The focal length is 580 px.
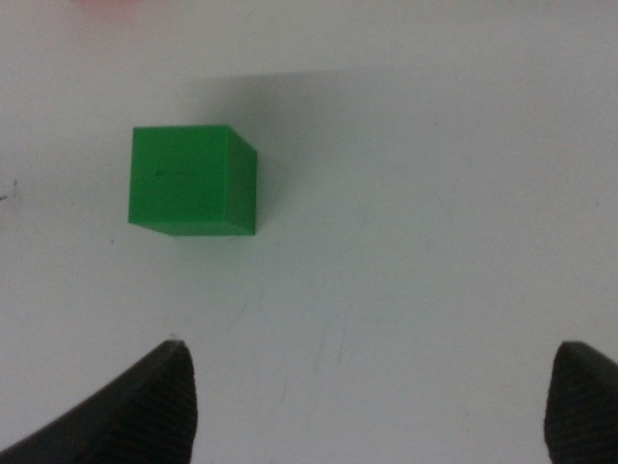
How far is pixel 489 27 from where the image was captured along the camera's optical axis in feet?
1.07

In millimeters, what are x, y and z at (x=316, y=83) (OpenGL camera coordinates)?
(4, 86, -339)

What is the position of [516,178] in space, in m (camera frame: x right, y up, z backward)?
(0.111, 0.029, -0.308)

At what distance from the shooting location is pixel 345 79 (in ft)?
1.10

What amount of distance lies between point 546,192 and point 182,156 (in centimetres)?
18.8

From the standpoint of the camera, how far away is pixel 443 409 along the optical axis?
0.968 ft

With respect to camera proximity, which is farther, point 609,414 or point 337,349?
point 337,349

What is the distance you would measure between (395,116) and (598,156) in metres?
0.11

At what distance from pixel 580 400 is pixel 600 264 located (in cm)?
21.7

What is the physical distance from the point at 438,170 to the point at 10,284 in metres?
0.26

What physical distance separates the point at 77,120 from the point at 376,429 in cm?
25.2

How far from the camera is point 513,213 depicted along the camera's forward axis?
305 millimetres

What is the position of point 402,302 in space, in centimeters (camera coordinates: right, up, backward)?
(5.0, -3.7, -30.8)

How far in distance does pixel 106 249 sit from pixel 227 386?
10.8 centimetres

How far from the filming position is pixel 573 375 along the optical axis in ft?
0.34

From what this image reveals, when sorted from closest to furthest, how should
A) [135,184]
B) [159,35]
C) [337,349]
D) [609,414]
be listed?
1. [609,414]
2. [135,184]
3. [337,349]
4. [159,35]

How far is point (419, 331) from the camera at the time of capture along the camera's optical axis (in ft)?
1.00

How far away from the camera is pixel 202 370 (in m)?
0.32

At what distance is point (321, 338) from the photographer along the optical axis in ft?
1.02

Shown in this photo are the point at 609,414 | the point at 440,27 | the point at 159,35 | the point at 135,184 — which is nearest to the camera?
the point at 609,414

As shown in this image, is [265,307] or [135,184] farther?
[265,307]

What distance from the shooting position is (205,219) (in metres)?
0.27

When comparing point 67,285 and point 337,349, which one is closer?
point 337,349
